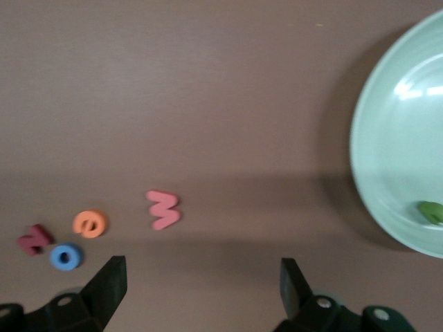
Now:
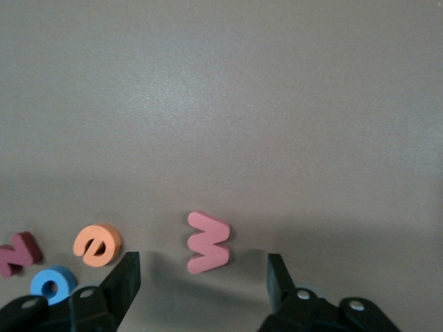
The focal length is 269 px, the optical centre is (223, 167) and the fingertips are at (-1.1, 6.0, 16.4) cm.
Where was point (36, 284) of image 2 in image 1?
[53, 257]
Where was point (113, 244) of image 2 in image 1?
[101, 221]
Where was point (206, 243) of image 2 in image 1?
[162, 209]
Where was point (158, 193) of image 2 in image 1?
[124, 181]
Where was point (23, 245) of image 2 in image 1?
[38, 233]
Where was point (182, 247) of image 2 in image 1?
[147, 215]
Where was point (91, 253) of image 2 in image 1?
[87, 229]
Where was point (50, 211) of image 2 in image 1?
[51, 206]
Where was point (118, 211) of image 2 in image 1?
[100, 198]
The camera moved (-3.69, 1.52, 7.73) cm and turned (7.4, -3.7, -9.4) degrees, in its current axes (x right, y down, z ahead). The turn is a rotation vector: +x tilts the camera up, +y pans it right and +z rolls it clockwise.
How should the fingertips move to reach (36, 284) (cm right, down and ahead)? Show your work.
Match in image 1: (53, 257)
Lens distortion: small
Without the rotation = (53, 257) rotated by (-7.4, 3.7, 9.4) degrees = (54, 264)
Shift in y = 264 - 284 = -20 px
Pixels from centre = 264 - 167 = 97 px
Depth = (focal length * move down - pixels from centre * move ahead) / shift = (269 * 1.52 - 97 * 7.73) / (-20) = (408.88 - 749.81) / (-20) = -340.93 / (-20) = 17.0 cm
Right of the camera ≈ -11.9 cm
Down from the camera ≈ 7.6 cm
Offset = (right, down, depth) - fingertips = (-11.9, 7.6, 17.0) - (-1.1, 6.0, 16.4) = (-10.8, 1.6, 0.6) cm
Between the fingers? no
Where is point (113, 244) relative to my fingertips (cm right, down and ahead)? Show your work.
Match in image 1: (101, 221)
Lens distortion: small
Without the rotation = (101, 221) rotated by (-7.4, 3.7, 9.4) degrees = (108, 236)
Shift in y = 236 - 244 = -8 px, too small to triangulate
Estimated depth ≈ 16.1 cm
Right of the camera = (x - centre x) * depth / focal length = (113 - 223) * 16.1 / 269 = -6.6 cm
Down from the camera = (y - centre y) * depth / focal length = (244 - 167) * 16.1 / 269 = 4.6 cm
Offset = (right, down, depth) - fingertips = (-6.6, 4.6, 16.1) - (-1.1, 6.0, 16.4) = (-5.5, -1.4, -0.3) cm
Between the fingers? no
